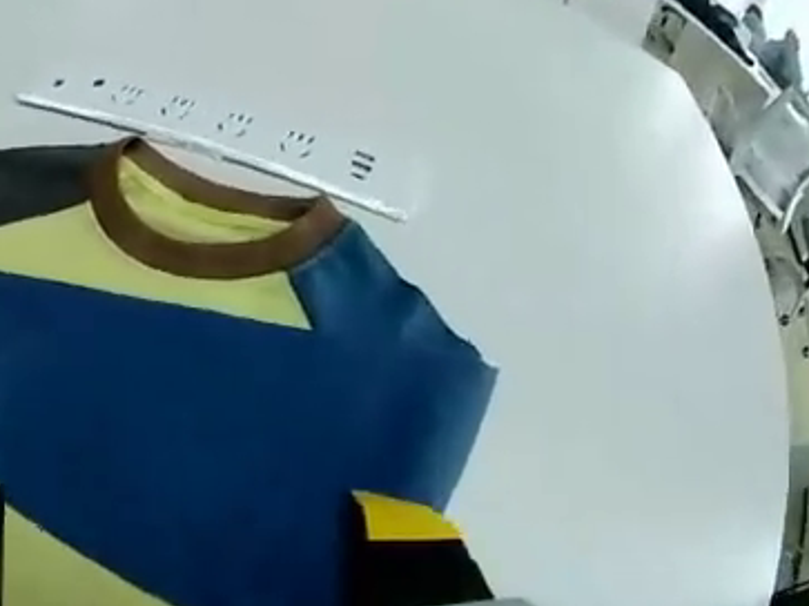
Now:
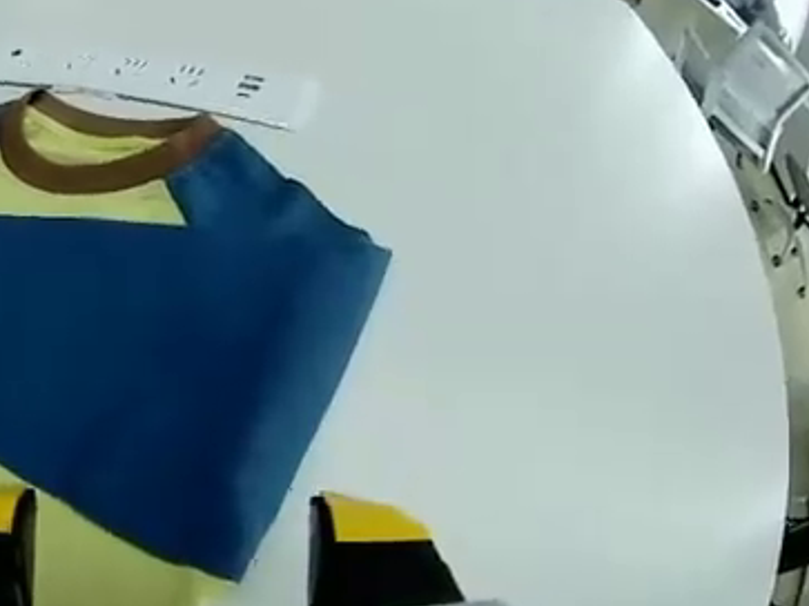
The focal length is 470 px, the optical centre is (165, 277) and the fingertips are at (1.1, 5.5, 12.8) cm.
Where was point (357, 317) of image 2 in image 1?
[467, 439]
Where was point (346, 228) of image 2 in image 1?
[460, 342]
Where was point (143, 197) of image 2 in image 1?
[262, 290]
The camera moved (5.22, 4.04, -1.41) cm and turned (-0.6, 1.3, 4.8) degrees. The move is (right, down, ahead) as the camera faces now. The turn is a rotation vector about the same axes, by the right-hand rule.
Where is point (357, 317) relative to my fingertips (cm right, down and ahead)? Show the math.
Match in image 1: (467, 439)
Lens distortion: too large to triangulate
Depth: about 18.1 cm
Right of the camera: about 7.9 cm
Down from the camera: about 1.7 cm
Offset = (right, down, depth) - fingertips = (7.9, 1.7, 18.1) - (1.1, 5.5, 12.8) = (6.8, -3.8, 5.3) cm
Between the fingers? no
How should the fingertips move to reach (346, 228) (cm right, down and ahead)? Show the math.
Match in image 1: (460, 342)
Lens distortion: too large to triangulate
Depth: about 20.6 cm
Right of the camera: about 8.4 cm
Down from the camera: about -2.3 cm
Offset = (right, down, depth) - fingertips = (8.4, -2.3, 20.6) - (1.1, 5.5, 12.8) = (7.3, -7.8, 7.8) cm
Between the fingers? no
